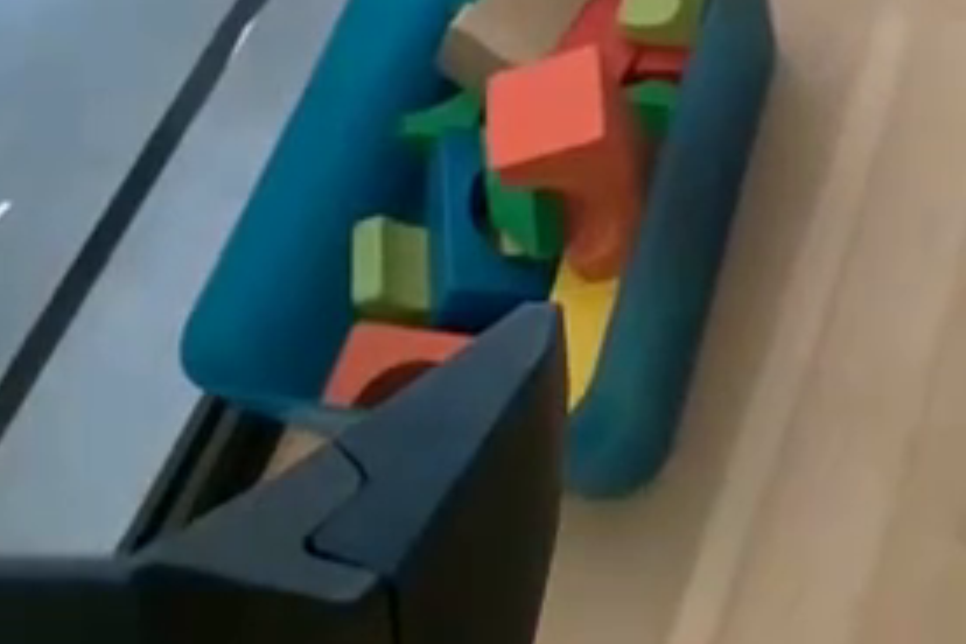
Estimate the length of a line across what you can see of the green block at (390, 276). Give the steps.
Physical size ≈ 3.1 cm
Edges: (390, 218), (390, 320)
Size in pixels = 320 - 218 = 102 px
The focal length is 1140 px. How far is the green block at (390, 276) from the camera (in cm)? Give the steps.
Depth = focal length × physical size / size in pixels = 1140 × 3.1 / 102 = 34.6 cm
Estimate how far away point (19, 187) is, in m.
1.94
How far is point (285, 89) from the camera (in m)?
1.84
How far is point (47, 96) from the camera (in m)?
2.05
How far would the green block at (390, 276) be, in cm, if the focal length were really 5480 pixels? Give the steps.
Depth = focal length × physical size / size in pixels = 5480 × 3.1 / 102 = 166.5 cm
